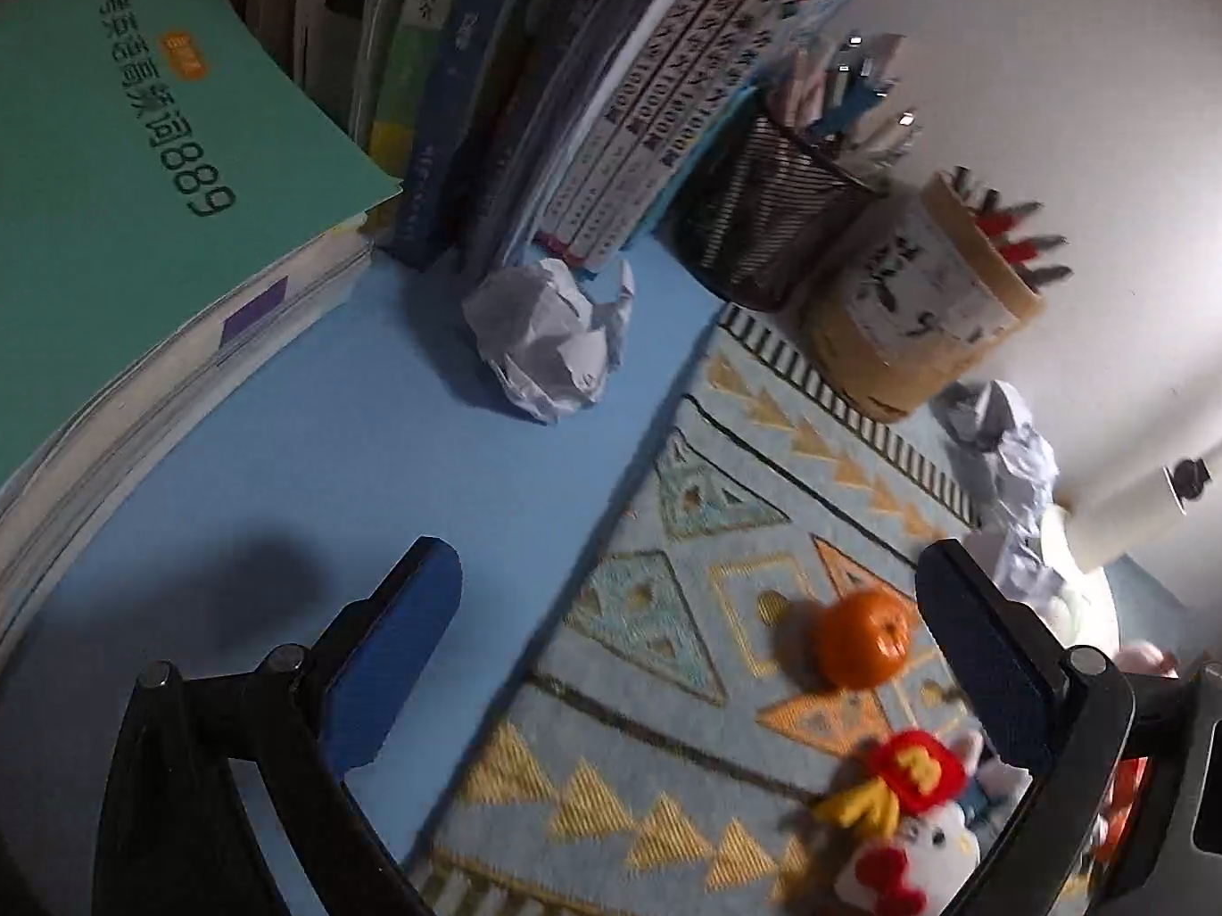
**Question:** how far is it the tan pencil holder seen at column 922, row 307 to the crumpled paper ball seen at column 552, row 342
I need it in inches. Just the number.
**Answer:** 7.3

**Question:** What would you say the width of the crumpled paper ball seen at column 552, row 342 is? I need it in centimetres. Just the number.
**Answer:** 5.5

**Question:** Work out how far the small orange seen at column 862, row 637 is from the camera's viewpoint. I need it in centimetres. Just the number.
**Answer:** 17.1

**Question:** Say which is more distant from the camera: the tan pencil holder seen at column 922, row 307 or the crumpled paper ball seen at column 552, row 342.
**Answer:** tan pencil holder

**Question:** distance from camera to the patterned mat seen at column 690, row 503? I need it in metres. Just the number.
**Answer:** 0.203

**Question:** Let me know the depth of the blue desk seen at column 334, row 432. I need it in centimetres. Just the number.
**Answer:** 14.4

